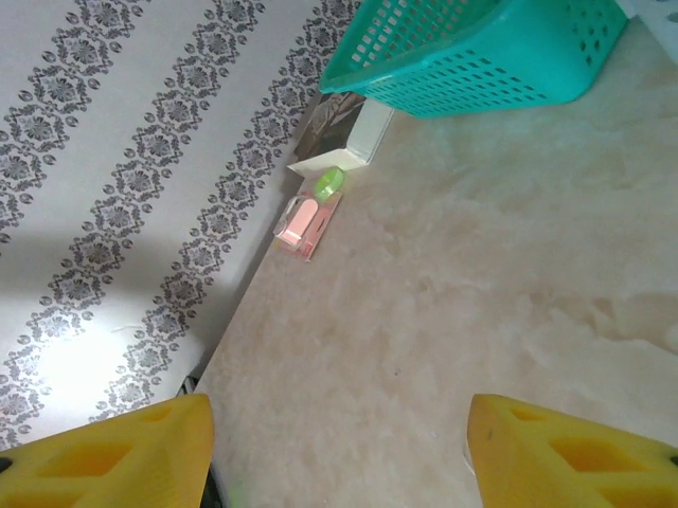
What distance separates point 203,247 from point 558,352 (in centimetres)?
56.0

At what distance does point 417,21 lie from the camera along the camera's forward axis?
42.8 cm

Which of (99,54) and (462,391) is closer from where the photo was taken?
(462,391)

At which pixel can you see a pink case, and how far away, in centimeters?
(307, 219), 53.4 centimeters

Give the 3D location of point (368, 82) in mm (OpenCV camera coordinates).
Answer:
(22, -134, 316)

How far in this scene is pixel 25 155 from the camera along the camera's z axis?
1.773 ft

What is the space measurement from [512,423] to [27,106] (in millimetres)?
672

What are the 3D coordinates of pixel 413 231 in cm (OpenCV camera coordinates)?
(6.5, -2.4, 36.2)

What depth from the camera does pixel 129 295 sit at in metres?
0.62

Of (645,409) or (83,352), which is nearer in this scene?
(645,409)

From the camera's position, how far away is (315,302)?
44.6cm

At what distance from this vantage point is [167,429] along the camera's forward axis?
0.07 meters

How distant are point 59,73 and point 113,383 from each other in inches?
17.49

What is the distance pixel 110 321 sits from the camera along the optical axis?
61.5cm

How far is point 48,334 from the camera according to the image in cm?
58.2

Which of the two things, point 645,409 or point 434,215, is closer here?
point 645,409

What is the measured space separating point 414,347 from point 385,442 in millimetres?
67

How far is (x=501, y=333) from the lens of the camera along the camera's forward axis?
0.807ft
